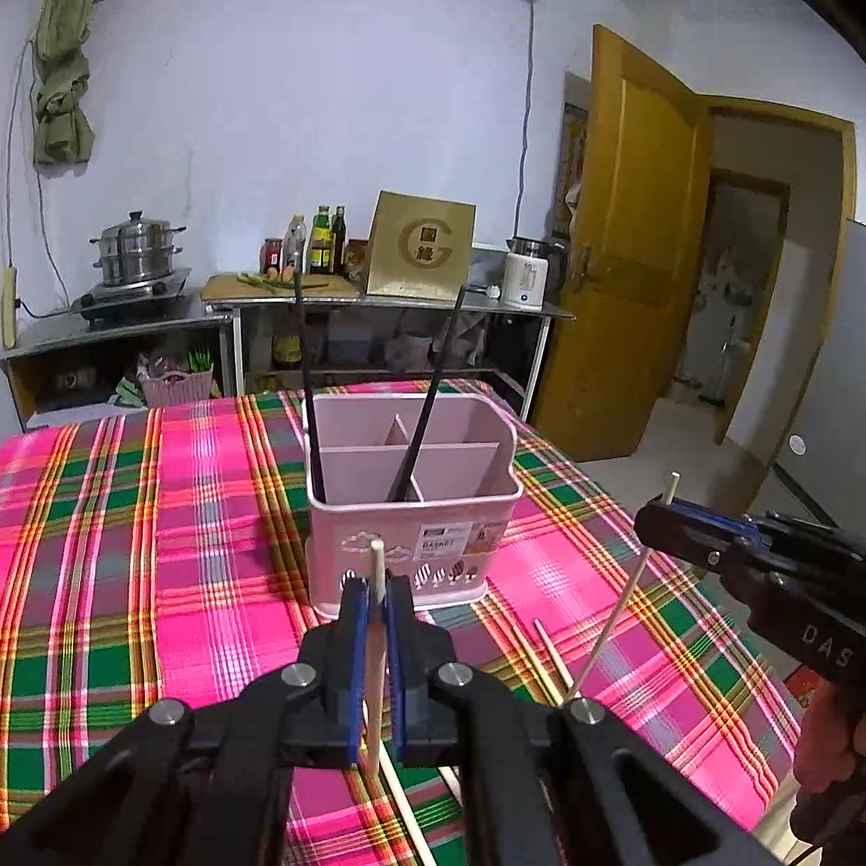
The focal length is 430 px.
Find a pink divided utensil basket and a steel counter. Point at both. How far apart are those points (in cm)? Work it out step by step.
Pink divided utensil basket: at (415, 551), depth ≈ 29.4 cm
Steel counter: at (116, 335), depth ≈ 94.0 cm
Difference in the image plane ≈ 82.9 cm
Depth difference = 94.0 - 29.4 = 64.6 cm
Total distance = sqrt(difference in the image plane^2 + depth difference^2) = sqrt(82.9^2 + 64.6^2) = 105.1 cm
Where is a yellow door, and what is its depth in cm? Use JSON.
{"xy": [624, 244], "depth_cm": 126.1}
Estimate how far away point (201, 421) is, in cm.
54.1
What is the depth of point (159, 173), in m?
1.066
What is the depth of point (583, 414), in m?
1.693
